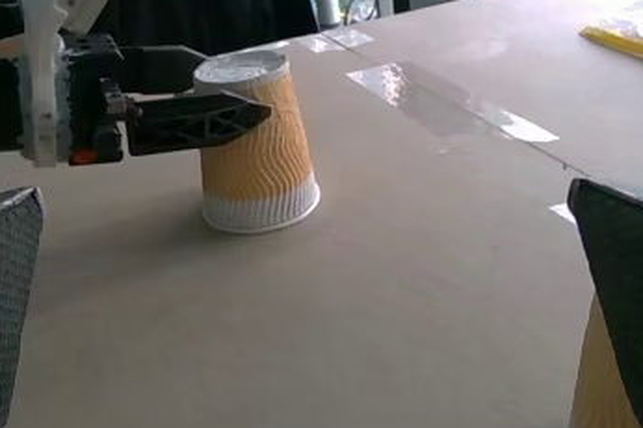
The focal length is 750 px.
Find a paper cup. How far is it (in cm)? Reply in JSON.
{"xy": [257, 181], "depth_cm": 39.8}
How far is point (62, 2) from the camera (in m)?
0.34
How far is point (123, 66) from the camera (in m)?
0.38
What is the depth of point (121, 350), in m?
0.33
